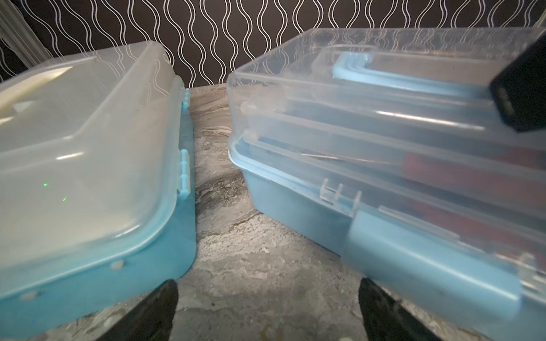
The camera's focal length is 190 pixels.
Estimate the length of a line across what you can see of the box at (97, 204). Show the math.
Real span ≈ 24.6 cm
Endpoints: (97, 51), (97, 309)
Apparent span = 309 − 51 = 258 px
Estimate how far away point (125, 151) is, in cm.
11.1
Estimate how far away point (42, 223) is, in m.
0.087
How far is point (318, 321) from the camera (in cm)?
12.6
